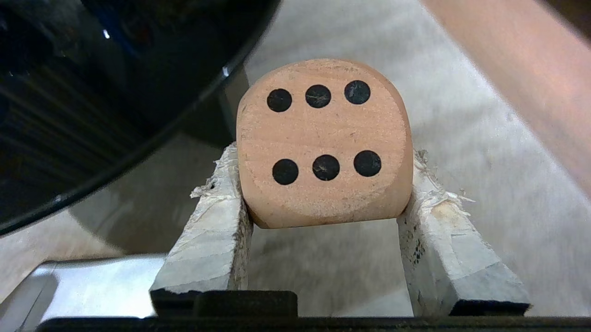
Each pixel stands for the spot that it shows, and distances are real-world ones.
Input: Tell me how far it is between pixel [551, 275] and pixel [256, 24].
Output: Looks like 73.2 cm.
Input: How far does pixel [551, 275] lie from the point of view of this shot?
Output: I'd say 59.8 cm.
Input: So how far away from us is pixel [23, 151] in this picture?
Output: Estimated at 32.5 cm.
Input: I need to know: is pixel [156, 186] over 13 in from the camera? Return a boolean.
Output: True
